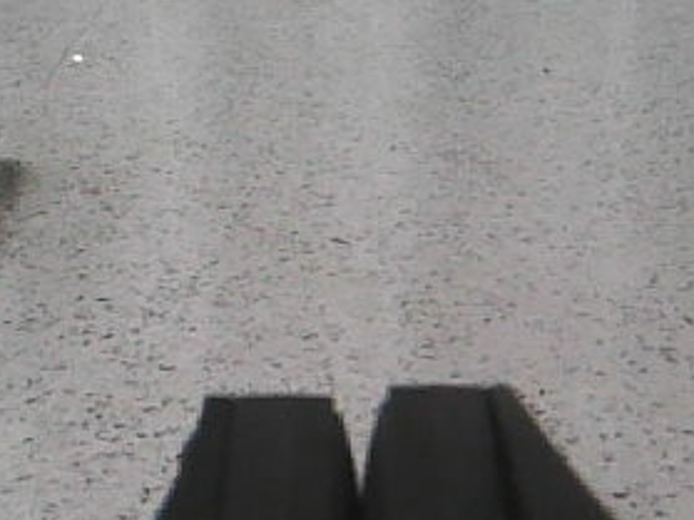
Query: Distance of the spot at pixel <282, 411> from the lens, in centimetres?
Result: 10.5
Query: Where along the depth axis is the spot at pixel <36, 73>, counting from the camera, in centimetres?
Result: 49.9
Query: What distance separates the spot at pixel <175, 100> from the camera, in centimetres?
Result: 47.2
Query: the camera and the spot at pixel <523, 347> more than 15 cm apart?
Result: Yep.
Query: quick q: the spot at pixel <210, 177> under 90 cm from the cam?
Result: Yep.
